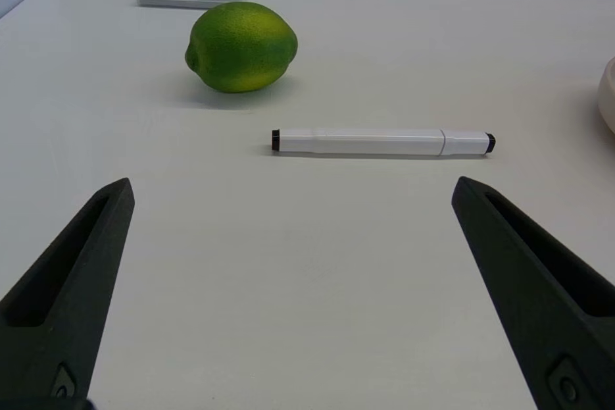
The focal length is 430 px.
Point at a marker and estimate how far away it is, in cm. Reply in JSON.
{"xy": [314, 141], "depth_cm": 28.8}
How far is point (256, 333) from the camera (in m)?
0.190
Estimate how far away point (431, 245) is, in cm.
23.1
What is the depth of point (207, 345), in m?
0.186
